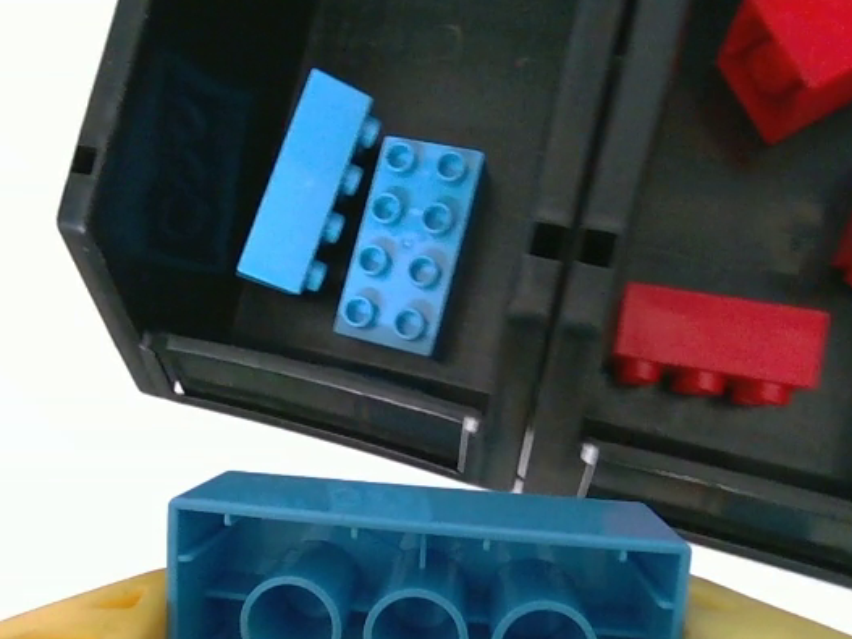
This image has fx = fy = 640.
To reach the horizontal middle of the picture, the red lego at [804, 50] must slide left.
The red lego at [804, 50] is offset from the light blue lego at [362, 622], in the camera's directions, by 10.7 cm right, 11.7 cm up and 7.2 cm forward.
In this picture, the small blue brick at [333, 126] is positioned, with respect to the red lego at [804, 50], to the left.
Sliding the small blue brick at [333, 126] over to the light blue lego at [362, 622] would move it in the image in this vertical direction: down.
